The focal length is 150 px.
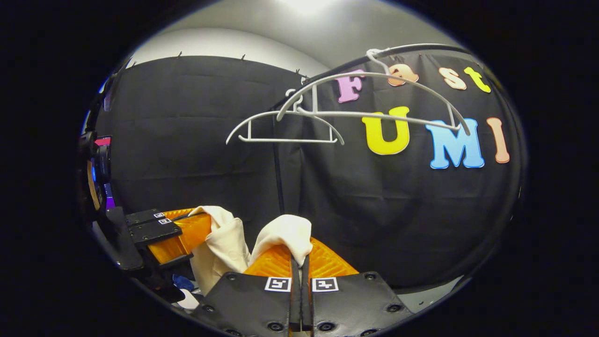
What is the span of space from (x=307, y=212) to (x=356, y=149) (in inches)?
24.47

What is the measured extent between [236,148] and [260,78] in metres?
0.705

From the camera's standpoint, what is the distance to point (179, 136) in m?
0.691

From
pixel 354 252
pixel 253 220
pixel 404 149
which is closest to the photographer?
pixel 404 149

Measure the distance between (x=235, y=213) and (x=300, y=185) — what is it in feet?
1.820

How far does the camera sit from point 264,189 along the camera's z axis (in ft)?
3.496

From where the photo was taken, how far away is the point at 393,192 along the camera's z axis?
2.410 ft

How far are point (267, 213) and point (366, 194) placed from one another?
2.361 ft

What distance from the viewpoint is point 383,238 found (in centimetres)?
73.6

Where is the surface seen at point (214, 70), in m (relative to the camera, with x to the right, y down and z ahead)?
(-0.669, -0.887, 0.748)

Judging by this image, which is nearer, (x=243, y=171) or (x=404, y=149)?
(x=404, y=149)

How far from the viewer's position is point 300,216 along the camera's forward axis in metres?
1.125

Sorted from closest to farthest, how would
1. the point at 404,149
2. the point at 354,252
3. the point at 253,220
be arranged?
the point at 404,149 < the point at 354,252 < the point at 253,220

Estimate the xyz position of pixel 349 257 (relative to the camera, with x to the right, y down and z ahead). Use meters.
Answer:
(0.345, 0.679, 0.857)

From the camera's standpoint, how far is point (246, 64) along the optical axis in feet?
2.944

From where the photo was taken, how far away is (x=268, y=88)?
3.367 feet

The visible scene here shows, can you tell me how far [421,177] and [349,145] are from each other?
516 mm

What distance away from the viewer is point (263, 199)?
1060 mm

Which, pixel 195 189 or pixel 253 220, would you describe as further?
pixel 253 220

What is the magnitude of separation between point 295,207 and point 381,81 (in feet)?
4.104

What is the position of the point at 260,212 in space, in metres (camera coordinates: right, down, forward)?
(-0.295, 0.337, 1.047)

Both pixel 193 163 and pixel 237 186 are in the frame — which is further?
pixel 237 186

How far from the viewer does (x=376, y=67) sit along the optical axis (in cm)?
74.0
